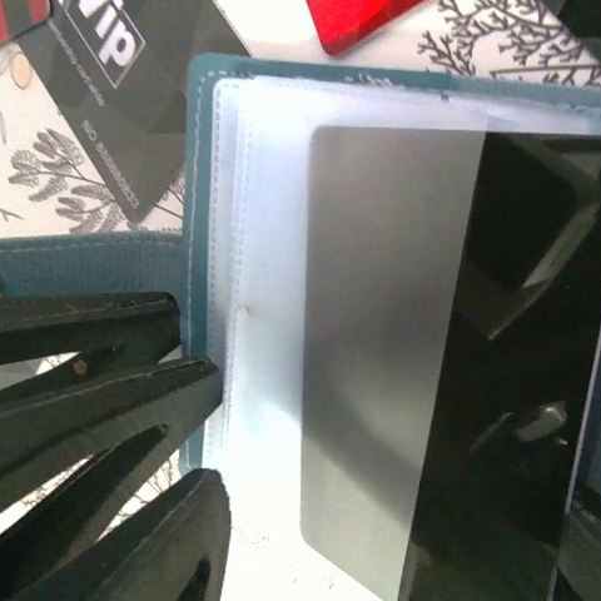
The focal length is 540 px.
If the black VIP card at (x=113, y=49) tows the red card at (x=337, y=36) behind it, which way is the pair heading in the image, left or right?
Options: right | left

left

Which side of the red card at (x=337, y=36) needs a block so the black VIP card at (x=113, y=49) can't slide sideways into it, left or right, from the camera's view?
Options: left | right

left

